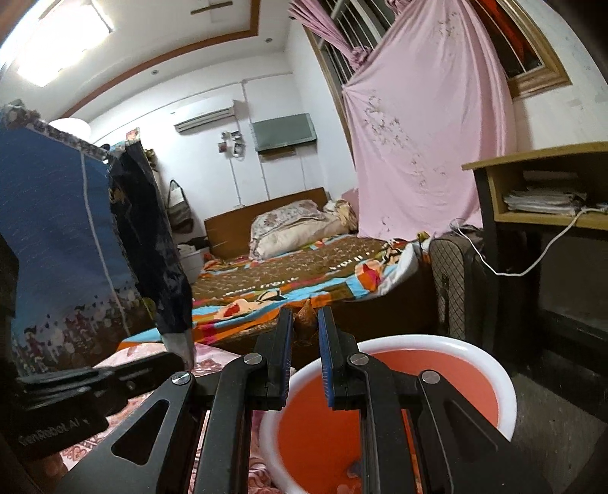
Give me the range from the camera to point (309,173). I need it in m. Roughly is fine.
2.66
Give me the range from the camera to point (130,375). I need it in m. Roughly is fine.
0.08
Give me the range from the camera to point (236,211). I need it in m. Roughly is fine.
2.50
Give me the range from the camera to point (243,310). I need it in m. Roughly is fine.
0.86
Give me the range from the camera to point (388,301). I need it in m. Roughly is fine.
0.68
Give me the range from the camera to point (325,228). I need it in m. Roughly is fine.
2.11
